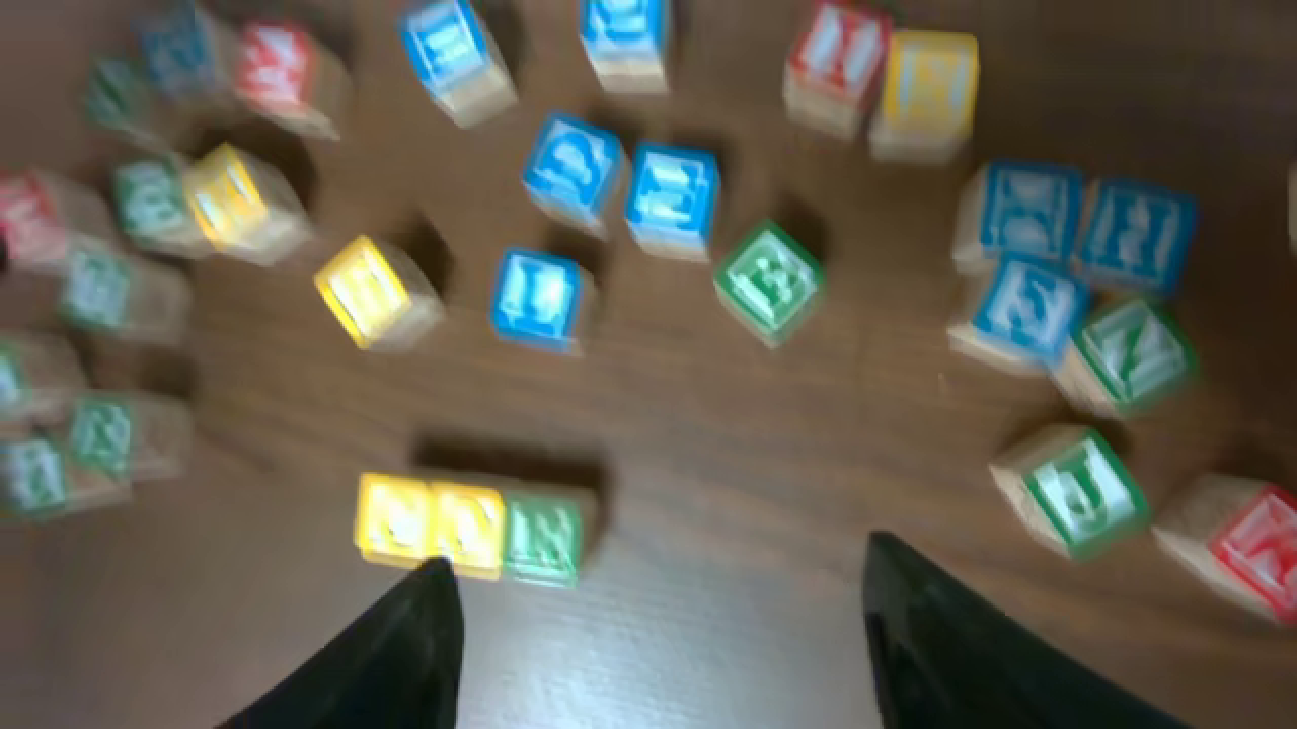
the yellow block @ <361, 290> - width:
2.9 cm
